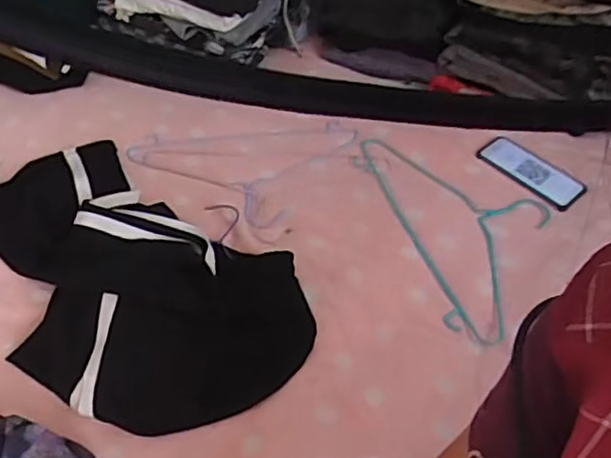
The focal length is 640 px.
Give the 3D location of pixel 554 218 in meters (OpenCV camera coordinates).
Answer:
(0.374, -0.016, 0.979)

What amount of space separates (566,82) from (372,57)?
34.8 centimetres

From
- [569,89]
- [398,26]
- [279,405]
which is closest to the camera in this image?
[279,405]

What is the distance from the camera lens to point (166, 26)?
3.684 ft

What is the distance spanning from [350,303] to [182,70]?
0.579 meters

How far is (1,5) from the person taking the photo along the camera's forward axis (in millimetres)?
1189

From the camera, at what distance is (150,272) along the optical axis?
83.9 centimetres

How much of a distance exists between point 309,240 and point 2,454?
19.14 inches

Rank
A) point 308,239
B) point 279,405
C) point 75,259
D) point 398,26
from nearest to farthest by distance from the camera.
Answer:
point 279,405 → point 75,259 → point 308,239 → point 398,26

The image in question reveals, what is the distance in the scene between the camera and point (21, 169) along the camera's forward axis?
3.382ft

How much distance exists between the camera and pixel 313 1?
119.7 cm

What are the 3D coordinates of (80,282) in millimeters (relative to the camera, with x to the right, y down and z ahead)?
(-295, 70, 825)

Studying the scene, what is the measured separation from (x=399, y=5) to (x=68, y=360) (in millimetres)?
818

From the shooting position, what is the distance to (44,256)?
863 millimetres

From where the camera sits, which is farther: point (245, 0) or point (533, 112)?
point (245, 0)

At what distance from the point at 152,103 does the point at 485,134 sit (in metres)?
0.600

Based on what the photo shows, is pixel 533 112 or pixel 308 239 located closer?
pixel 308 239

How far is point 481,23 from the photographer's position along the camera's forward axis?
107.2 cm

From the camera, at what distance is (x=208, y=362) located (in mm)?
787

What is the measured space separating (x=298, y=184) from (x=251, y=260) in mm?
188

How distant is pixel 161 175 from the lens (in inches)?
40.20

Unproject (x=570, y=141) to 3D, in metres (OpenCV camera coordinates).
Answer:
(0.441, -0.147, 1.084)

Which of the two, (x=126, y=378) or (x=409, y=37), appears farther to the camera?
(x=409, y=37)
